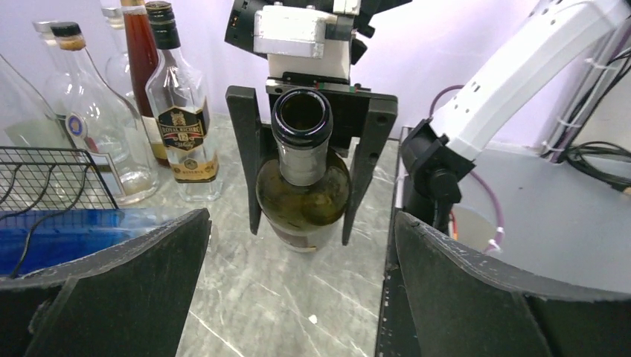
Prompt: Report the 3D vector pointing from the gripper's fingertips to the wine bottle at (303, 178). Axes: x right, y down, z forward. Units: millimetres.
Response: (-1, -18, 45)

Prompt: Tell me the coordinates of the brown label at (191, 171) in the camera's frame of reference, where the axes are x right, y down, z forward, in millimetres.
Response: (-182, -14, 475)

